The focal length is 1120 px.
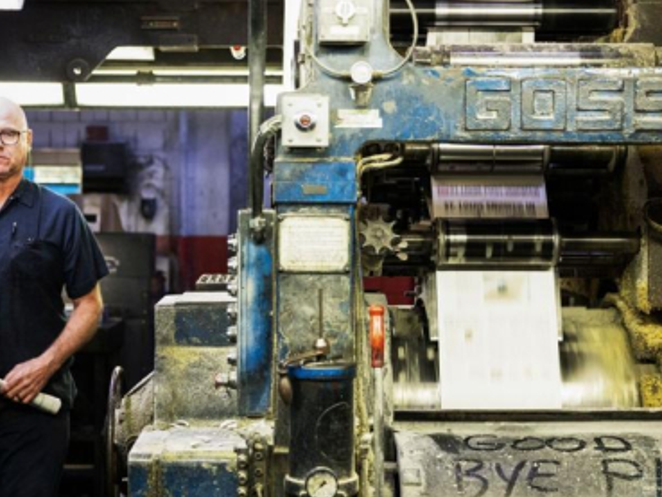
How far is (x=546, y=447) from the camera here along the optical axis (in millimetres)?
3051

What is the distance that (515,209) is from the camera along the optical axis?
3.37 m

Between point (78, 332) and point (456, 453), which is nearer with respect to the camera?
point (456, 453)

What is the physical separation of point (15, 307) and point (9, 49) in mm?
2367

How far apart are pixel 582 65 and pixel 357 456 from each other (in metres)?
1.19

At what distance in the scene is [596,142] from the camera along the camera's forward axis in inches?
111

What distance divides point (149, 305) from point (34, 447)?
14.9 feet

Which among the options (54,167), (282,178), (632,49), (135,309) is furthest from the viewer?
(54,167)

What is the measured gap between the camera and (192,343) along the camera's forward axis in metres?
3.73

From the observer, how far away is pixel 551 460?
9.88ft

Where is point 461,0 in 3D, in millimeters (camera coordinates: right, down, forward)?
(383, -726, 3304)

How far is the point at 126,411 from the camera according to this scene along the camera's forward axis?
12.4ft

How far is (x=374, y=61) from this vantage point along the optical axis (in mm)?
2769

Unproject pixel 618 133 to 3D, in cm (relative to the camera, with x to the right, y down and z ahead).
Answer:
(71, -28, 281)

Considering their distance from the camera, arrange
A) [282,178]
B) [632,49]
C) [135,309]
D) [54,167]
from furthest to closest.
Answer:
1. [54,167]
2. [135,309]
3. [632,49]
4. [282,178]

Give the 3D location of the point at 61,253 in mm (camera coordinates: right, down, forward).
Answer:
(-906, 18, 3720)

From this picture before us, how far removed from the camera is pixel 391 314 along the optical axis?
3.55 m

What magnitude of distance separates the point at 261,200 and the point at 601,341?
1239mm

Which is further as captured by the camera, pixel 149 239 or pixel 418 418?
pixel 149 239

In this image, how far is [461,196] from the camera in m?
3.37

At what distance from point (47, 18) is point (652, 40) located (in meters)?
3.23

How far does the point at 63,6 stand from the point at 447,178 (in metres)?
2.94

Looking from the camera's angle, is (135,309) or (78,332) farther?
(135,309)
